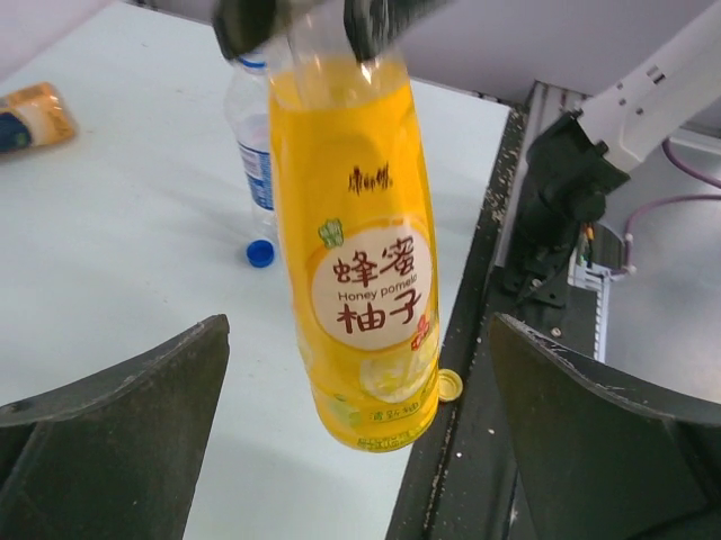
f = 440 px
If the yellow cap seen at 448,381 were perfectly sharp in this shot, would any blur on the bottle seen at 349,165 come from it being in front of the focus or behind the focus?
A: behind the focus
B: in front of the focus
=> B: in front of the focus
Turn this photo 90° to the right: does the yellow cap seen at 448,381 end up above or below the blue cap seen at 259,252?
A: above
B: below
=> B: below
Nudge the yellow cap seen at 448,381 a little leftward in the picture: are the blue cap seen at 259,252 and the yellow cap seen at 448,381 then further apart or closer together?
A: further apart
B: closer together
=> B: closer together
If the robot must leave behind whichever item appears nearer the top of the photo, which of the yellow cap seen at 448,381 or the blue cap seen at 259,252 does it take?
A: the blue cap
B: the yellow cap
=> B: the yellow cap
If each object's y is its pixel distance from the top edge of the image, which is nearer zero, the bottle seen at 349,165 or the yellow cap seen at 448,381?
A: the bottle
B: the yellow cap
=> A: the bottle
